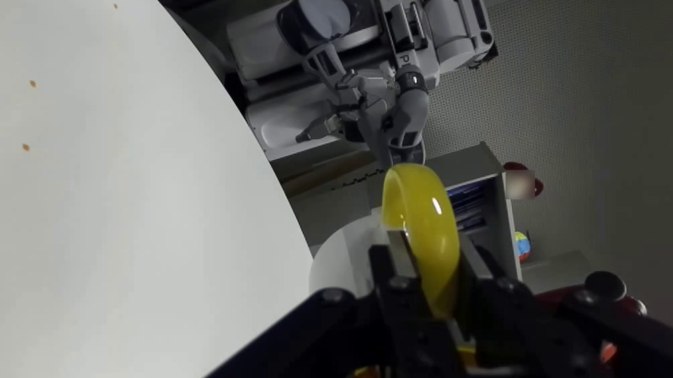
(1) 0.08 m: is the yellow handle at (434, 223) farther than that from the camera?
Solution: yes
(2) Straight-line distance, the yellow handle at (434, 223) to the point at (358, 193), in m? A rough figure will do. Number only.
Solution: 2.5
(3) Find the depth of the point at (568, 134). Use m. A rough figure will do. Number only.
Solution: 2.7
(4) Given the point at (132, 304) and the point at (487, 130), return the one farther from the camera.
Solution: point at (487, 130)
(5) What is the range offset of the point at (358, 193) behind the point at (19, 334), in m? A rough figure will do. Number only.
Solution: 2.4
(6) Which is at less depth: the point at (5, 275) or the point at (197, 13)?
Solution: point at (5, 275)
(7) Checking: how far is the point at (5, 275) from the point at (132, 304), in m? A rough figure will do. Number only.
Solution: 0.1
